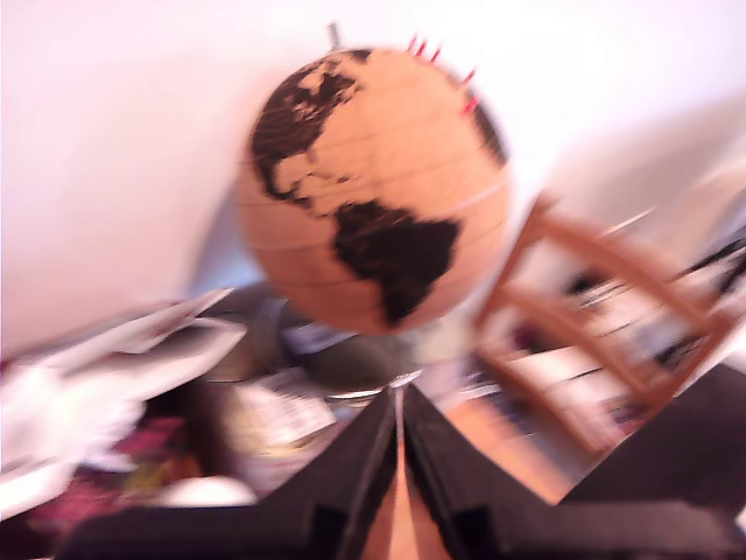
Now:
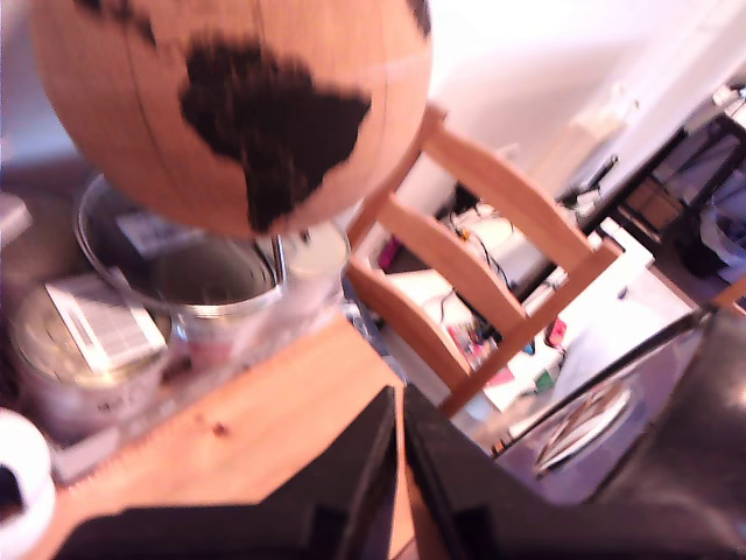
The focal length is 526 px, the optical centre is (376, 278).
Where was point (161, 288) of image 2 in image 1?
[327, 380]
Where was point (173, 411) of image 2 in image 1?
hidden
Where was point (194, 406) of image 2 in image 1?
hidden
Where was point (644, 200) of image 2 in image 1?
out of view
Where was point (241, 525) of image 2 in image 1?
on the gripper
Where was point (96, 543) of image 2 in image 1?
on the gripper
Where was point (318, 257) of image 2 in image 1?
[447, 344]
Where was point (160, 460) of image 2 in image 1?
hidden
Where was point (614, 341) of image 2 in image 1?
out of view
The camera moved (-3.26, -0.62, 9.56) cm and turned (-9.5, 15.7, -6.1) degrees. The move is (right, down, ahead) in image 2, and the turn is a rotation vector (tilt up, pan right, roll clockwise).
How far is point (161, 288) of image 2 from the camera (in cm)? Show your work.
In image 1: (327, 380)
Lens distortion: small
Corrected for the turn = (327, 380) rotated by (9.5, -15.7, 6.1) degrees = (169, 281)
Shift in x = 169 - 161 = 8 px, too small to triangulate
Estimated depth: about 41.5 cm
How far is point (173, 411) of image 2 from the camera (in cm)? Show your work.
In image 1: hidden, so can't triangulate
Estimated depth: about 45.8 cm
